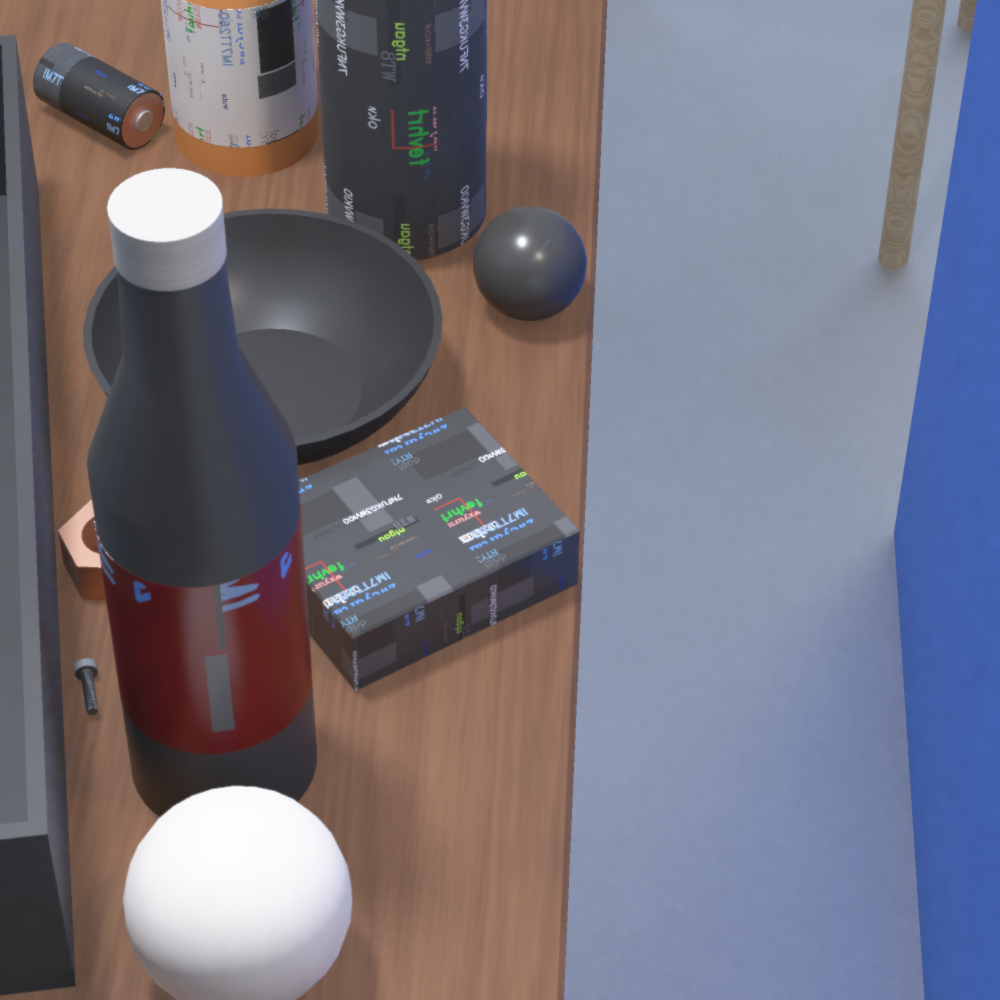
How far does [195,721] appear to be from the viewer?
82.2 cm

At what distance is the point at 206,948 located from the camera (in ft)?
2.530

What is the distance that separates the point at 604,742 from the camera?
2.097 meters

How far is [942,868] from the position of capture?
1868 millimetres

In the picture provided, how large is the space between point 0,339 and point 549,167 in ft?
0.760

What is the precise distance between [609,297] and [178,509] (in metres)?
1.718

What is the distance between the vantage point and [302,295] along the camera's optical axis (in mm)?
1022

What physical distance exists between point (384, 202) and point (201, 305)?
1.012 feet

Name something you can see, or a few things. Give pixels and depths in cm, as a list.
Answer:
- ball (237, 897): 77.0 cm

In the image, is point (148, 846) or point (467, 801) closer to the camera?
point (148, 846)

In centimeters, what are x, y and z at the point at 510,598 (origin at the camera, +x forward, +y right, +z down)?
(91.9, 0.4, 3.3)

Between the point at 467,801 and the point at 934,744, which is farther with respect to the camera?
the point at 934,744

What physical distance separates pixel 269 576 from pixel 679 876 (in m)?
1.262

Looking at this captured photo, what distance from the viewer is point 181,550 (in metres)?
0.768

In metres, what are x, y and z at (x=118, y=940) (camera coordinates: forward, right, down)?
(0.833, -0.116, 0.134)

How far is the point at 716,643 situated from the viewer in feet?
7.115

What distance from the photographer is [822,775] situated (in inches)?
81.73

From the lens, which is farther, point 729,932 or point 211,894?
point 729,932
